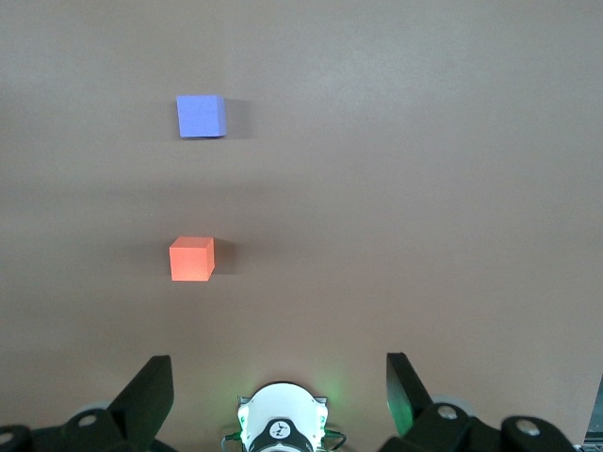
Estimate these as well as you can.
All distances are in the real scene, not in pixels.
The point at (x=155, y=411) is how far from the point at (x=454, y=393)?
About 79.6 cm.
The point at (x=123, y=261) is how far from the point at (x=211, y=312)?
About 19.0 cm.
The point at (x=441, y=134) is how far from the point at (x=507, y=194)?
About 16.8 cm.
